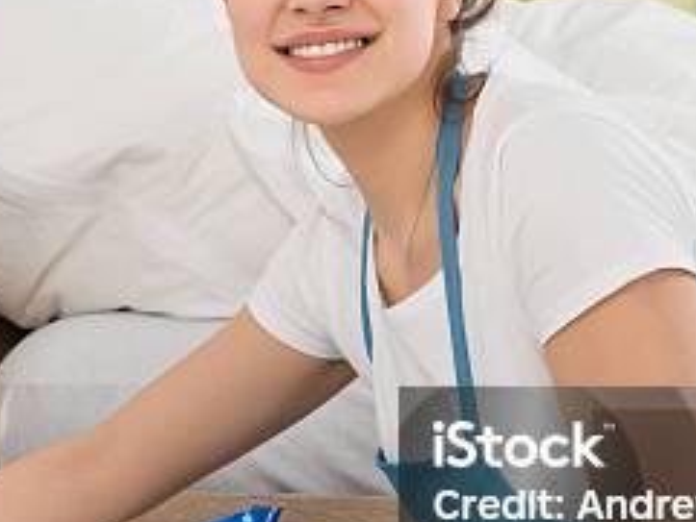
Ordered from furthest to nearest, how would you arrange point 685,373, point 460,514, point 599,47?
1. point 599,47
2. point 460,514
3. point 685,373

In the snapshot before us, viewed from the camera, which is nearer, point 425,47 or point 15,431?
point 425,47

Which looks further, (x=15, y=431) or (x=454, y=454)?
(x=15, y=431)

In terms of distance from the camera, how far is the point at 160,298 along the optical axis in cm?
219

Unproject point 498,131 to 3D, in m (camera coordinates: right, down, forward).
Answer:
(0.09, -0.08, 1.45)

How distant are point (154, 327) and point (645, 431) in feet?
2.87

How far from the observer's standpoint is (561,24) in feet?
10.5

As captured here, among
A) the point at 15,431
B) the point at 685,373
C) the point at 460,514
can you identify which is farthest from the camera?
the point at 15,431

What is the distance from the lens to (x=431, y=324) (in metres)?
1.50

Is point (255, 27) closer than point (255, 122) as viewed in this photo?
Yes

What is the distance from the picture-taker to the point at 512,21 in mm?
3191

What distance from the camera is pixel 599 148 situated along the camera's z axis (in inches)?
55.1

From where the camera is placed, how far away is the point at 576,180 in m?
1.39

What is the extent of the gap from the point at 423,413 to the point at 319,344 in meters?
0.13

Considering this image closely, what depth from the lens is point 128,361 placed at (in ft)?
6.92

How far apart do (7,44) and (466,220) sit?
0.84 m

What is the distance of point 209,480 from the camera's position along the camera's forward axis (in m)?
2.06

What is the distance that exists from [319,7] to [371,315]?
0.70 ft

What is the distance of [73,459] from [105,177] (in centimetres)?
56

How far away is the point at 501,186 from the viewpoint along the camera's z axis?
1.43 meters

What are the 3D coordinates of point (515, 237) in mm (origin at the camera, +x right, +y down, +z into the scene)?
(98, -14, 1410)

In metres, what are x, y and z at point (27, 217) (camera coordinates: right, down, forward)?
(-0.30, -0.04, 2.21)

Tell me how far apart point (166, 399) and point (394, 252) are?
228 mm
